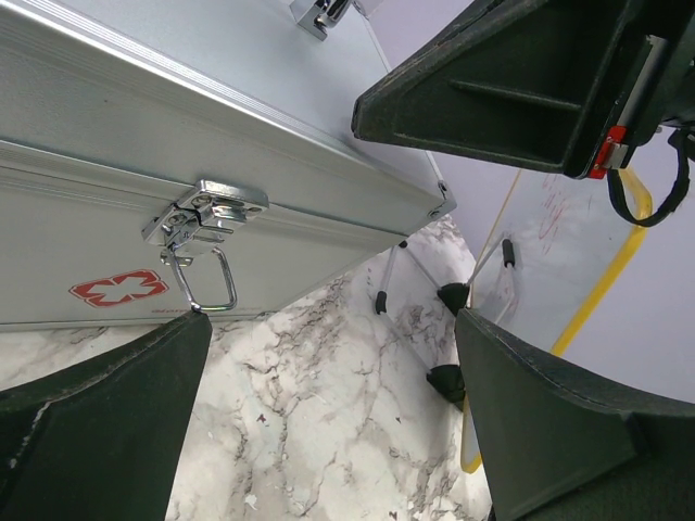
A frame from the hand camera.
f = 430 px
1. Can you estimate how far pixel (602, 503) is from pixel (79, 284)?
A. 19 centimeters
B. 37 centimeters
A.
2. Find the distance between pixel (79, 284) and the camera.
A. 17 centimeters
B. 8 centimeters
A.
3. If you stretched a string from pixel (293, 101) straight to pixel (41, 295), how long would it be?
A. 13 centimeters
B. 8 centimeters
A.
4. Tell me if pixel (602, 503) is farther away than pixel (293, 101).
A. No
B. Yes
A.
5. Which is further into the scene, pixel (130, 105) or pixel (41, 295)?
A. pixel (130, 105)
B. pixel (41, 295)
B.
